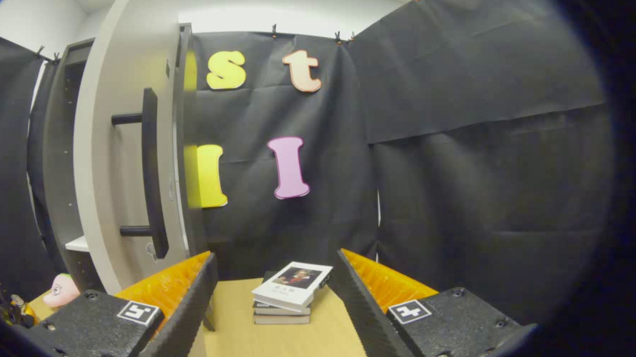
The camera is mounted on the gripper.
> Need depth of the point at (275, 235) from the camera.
Approximately 36.8 in.
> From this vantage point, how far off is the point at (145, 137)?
Approximately 4.7 in.
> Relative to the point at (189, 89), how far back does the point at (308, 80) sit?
Approximately 21.3 in.
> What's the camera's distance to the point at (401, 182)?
Approximately 36.4 in.
